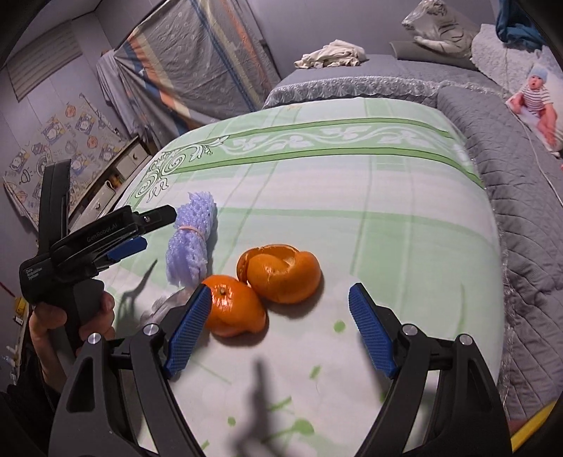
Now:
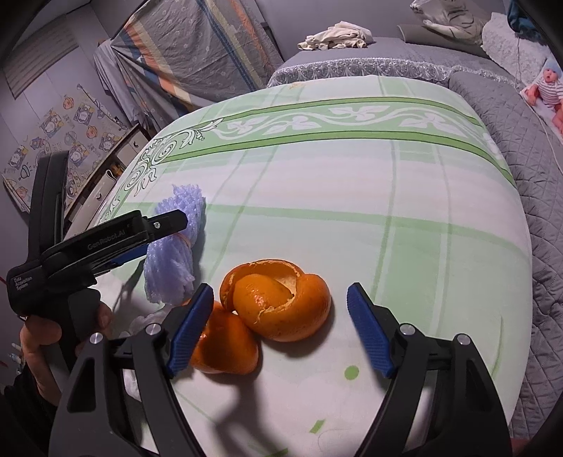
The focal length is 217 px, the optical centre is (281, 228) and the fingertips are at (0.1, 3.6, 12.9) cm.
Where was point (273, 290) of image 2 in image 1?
[278, 263]
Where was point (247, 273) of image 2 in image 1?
[258, 253]
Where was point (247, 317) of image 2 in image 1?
[258, 282]
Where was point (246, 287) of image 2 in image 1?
[258, 261]
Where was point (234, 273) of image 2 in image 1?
[247, 253]
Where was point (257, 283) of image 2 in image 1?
[265, 259]
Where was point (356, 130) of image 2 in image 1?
[342, 148]
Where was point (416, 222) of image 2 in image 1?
[386, 215]
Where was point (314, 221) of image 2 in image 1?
[307, 217]
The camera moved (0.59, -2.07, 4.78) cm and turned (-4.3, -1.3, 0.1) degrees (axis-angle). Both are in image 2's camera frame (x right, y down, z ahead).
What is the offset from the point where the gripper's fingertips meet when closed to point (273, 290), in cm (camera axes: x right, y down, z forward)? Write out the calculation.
Match in image 1: (278, 263)
Lens distortion: small
Without the rotation = (278, 263) rotated by (4.3, 1.3, -0.1) degrees = (283, 246)
Shift in y = 246 - 290 = -44 px
Pixels from centre = 246 - 228 = 18 px
Depth = (focal length * move down - pixels from centre * move ahead) / shift = (217 * (-2.07) - 18 * 4.78) / (-44) = (-449.19 - 86.04) / (-44) = -535.23 / (-44) = 12.2 cm
Right of the camera = (x - centre x) * depth / focal length = (273 - 281) * 12.2 / 217 = -0.4 cm
Down from the camera = (y - centre y) * depth / focal length = (290 - 228) * 12.2 / 217 = 3.5 cm
From the fingertips = (right, down, depth) - fingertips = (-0.4, 3.5, 12.2) - (0.1, 3.6, 12.9) = (-0.5, -0.1, -0.7) cm
Would closing now pinch that exact spot? yes
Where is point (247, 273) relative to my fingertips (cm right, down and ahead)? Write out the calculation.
Match in image 1: (258, 253)
Lens distortion: small
Without the rotation = (258, 253) rotated by (4.3, 1.3, -0.1) degrees = (263, 237)
Shift in y = 237 - 273 = -36 px
Pixels from centre = 237 - 228 = 9 px
Depth = (focal length * move down - pixels from centre * move ahead) / shift = (217 * (-2.07) - 9 * 4.78) / (-36) = (-449.19 - 43.02) / (-36) = -492.21 / (-36) = 13.7 cm
Right of the camera = (x - centre x) * depth / focal length = (247 - 281) * 13.7 / 217 = -2.1 cm
Down from the camera = (y - centre y) * depth / focal length = (273 - 228) * 13.7 / 217 = 2.8 cm
From the fingertips = (right, down, depth) - fingertips = (-2.1, 2.8, 13.7) - (0.1, 3.6, 12.9) = (-2.2, -0.8, 0.8) cm
Would closing now pinch that exact spot? maybe
